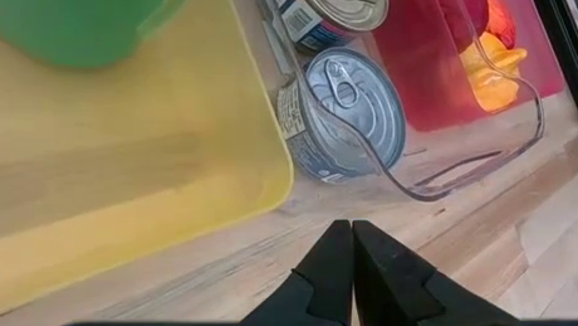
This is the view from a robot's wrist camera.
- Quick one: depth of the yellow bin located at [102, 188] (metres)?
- 0.202 metres.
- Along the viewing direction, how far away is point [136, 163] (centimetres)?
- 21.3 centimetres.
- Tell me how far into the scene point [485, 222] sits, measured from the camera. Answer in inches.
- 14.5 inches.
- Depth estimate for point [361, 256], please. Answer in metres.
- 0.086 metres.
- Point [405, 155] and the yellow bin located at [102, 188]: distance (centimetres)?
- 22.6 centimetres.
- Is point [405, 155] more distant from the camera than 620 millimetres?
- No.
